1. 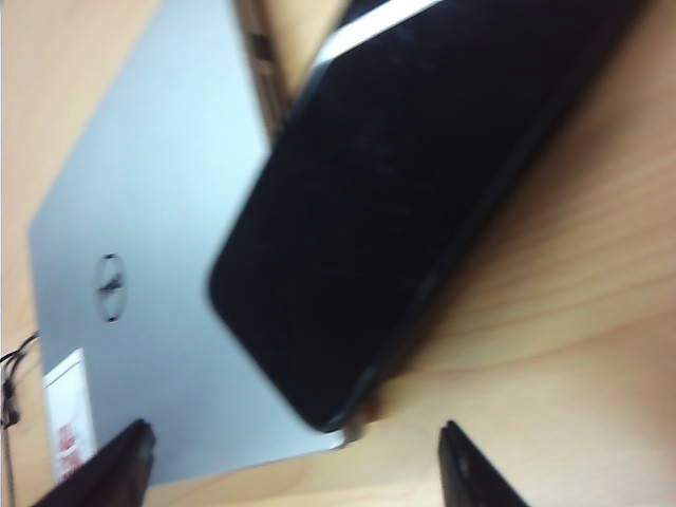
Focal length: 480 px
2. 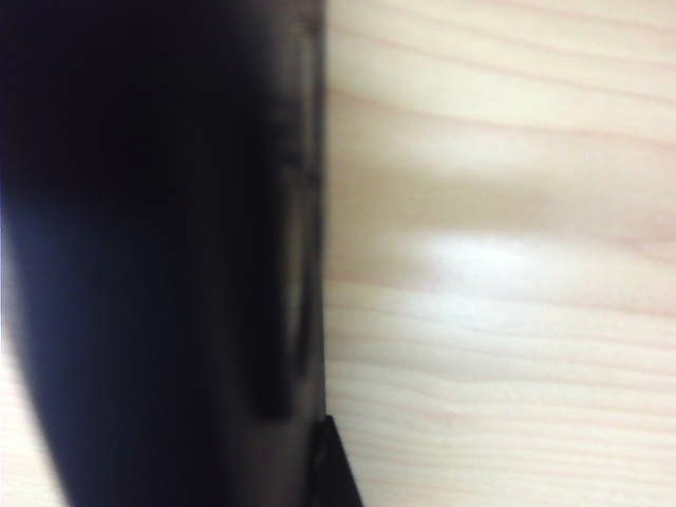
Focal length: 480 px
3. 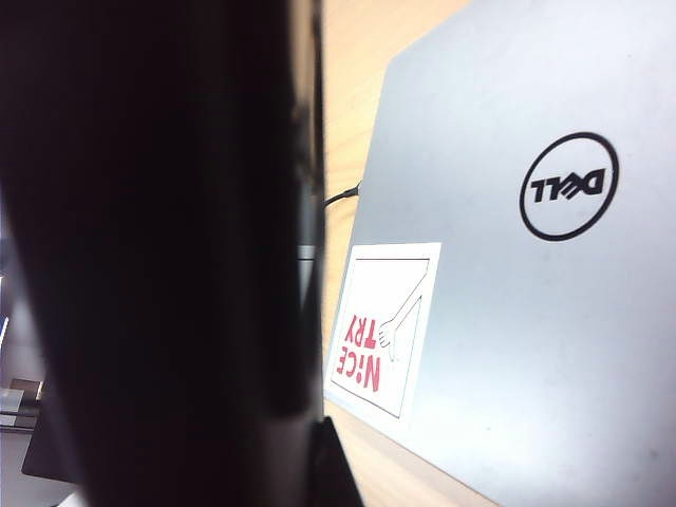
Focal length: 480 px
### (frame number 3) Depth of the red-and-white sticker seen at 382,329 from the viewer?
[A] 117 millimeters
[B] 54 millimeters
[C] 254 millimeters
C

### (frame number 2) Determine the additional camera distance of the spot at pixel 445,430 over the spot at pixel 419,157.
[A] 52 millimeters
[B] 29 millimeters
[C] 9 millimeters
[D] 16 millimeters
B

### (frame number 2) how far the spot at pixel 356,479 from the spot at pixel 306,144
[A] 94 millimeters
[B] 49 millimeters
A

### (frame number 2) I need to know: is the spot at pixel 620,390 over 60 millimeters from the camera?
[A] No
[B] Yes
B

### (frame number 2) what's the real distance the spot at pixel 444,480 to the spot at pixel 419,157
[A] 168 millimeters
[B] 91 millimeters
B

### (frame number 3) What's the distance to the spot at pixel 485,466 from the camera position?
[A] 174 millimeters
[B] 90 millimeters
A

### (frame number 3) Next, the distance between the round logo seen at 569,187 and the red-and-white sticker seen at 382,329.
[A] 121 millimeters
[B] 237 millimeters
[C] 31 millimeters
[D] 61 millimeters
A

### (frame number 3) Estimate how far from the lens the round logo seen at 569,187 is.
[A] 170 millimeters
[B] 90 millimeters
A

